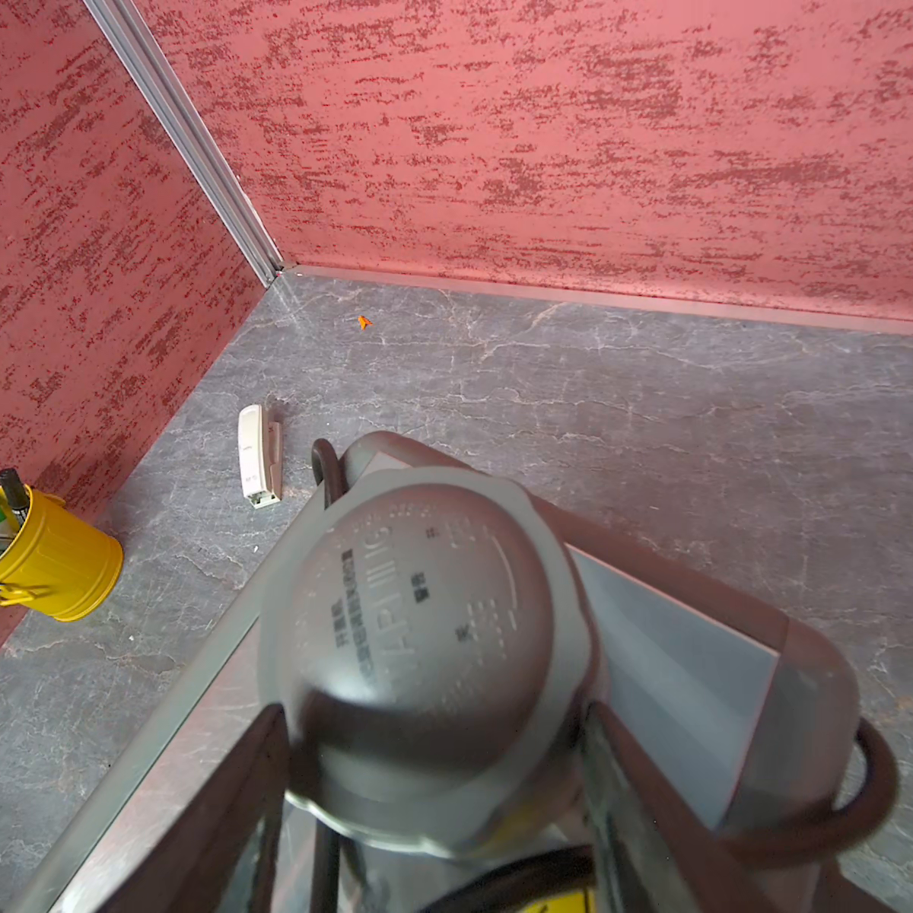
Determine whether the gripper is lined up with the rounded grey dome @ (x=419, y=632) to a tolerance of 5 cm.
Yes

